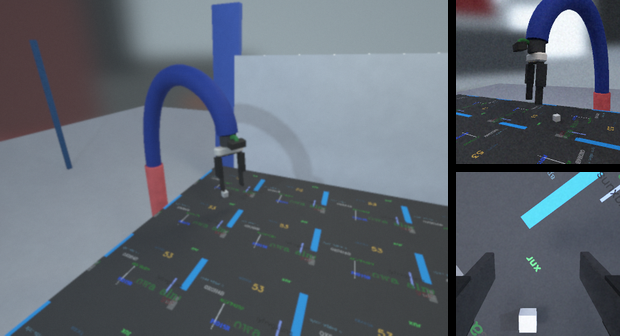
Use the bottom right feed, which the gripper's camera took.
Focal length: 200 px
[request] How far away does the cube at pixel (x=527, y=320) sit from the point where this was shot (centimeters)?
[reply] 23 centimeters
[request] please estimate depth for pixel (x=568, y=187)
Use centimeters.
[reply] 23 centimeters
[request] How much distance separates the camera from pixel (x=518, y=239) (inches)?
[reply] 9 inches
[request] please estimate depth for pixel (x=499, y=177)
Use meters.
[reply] 0.23 meters
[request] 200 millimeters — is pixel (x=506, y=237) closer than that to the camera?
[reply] nope
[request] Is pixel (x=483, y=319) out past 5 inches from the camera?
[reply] yep
